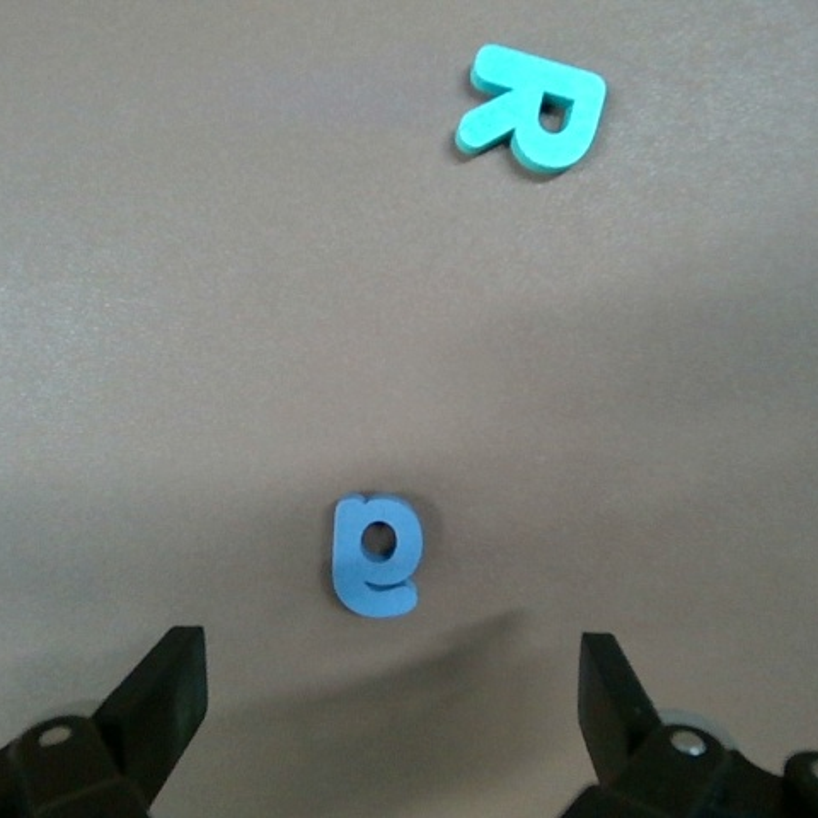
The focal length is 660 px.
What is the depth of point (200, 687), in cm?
15.0
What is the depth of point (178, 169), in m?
0.168
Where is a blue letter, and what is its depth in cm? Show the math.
Position in the image: (374, 587)
Edges: (377, 495), (377, 617)
Apparent size = 617 - 495 = 122 px
Physical size: about 3.4 cm
Depth = focal length * physical size / apparent size = 660 * 3.4 / 122 = 18.4 cm
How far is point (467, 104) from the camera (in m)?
0.170
